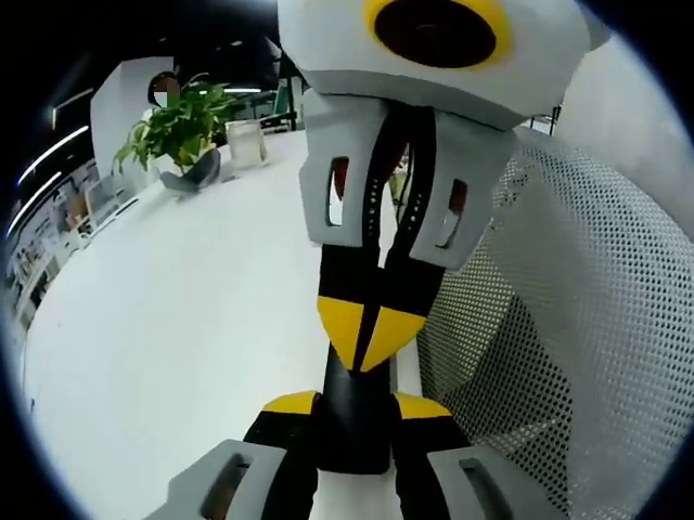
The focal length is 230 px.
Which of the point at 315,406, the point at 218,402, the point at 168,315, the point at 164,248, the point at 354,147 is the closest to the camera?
the point at 354,147

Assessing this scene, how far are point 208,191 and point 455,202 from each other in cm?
54.1

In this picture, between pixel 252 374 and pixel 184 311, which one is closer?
pixel 252 374

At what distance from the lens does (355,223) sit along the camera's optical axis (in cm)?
7.8

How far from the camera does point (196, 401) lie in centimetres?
11.2

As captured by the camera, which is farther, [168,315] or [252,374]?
[168,315]

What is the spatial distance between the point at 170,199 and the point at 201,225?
308mm

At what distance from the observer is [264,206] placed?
1.051 feet

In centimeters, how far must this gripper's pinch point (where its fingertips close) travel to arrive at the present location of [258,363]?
6.9

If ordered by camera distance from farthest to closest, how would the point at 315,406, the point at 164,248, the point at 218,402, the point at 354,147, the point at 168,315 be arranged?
the point at 164,248
the point at 168,315
the point at 218,402
the point at 315,406
the point at 354,147

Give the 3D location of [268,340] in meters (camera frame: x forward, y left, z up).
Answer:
(0.154, 0.066, -0.044)

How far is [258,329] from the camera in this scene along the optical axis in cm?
16.0

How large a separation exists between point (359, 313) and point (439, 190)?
5.6 cm

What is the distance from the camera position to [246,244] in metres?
0.245

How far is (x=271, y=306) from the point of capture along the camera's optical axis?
0.177m

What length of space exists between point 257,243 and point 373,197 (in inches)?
8.08

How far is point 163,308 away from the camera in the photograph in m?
0.169

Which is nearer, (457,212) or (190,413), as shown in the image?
(457,212)

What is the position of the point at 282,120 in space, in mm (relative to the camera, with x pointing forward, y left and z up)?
(1318, 568, 1177)

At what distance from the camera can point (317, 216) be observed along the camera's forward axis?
0.078m

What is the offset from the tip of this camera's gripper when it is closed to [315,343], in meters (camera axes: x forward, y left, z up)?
(0.029, 0.028, 0.007)

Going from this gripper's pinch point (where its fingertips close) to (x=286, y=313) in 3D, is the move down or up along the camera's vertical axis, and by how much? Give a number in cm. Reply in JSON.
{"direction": "up", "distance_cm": 2.5}

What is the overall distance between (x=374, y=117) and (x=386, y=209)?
9.64 inches

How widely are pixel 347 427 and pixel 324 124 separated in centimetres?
11.9

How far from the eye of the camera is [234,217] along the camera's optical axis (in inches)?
11.76

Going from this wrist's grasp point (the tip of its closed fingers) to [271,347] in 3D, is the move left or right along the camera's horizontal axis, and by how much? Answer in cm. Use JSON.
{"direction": "left", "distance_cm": 6.0}

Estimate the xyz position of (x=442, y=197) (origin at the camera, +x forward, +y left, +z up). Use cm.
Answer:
(7.2, -2.9, 2.9)
